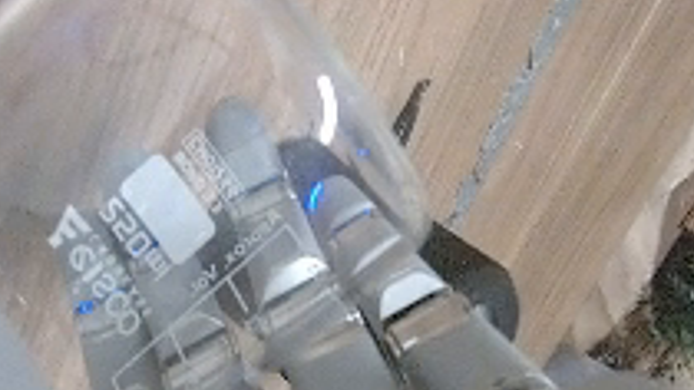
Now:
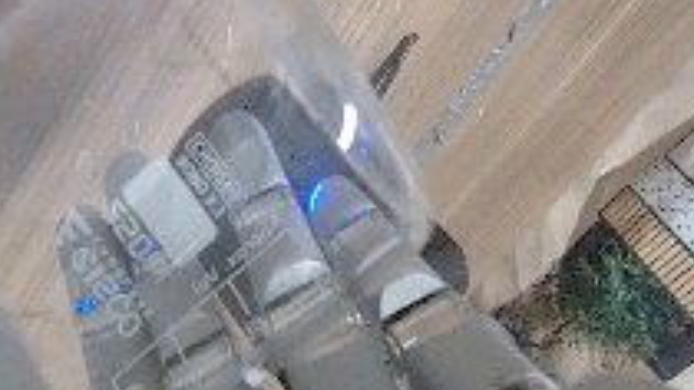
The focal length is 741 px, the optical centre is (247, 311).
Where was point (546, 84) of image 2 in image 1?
[583, 105]
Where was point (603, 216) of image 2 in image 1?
[685, 228]
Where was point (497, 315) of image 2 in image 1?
[594, 355]
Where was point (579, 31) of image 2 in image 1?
[604, 46]
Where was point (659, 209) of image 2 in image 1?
out of view
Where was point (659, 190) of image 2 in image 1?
out of view
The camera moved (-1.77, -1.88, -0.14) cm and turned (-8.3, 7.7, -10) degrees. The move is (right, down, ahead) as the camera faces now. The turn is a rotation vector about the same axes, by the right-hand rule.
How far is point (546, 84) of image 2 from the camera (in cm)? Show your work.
Same point in image 1: (583, 105)
Lens distortion: small, but non-square pixels can throw off triangulation
Depth by eye: about 44.3 cm
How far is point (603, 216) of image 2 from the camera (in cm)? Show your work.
Same point in image 1: (685, 228)
Lens distortion: small, but non-square pixels can throw off triangulation
Depth by eye: about 58.9 cm
